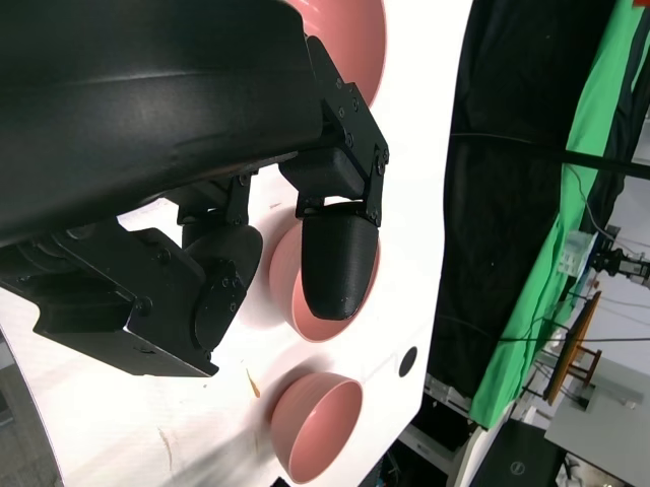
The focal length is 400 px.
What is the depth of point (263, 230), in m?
0.340
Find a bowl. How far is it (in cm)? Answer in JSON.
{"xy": [321, 438], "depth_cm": 47.6}
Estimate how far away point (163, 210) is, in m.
0.265
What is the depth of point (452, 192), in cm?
94.6
